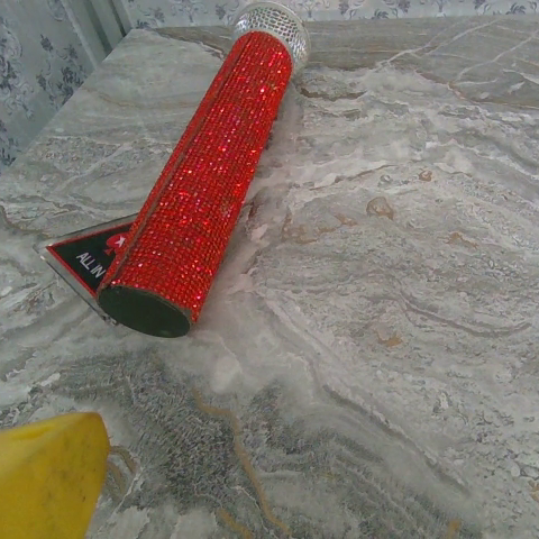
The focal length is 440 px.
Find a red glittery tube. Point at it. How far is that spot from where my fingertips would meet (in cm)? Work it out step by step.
Where the fingertips would meet: at (324, 436), depth: about 9.3 cm
Red glittery tube: at (157, 281), depth: about 16.1 cm
Forward = object depth - fingertip depth = 16.1 - 9.3 = 6.8 cm
Right of the fingertips: about -6.0 cm
Down from the fingertips: about -3.1 cm
Straight-line distance = sqrt(forward^2 + right^2 + down^2) = sqrt(6.8^2 + (-6.0)^2 + (-3.1)^2) = 9.6 cm
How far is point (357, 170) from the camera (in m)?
0.24
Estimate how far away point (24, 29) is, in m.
0.35
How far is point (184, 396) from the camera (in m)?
0.17
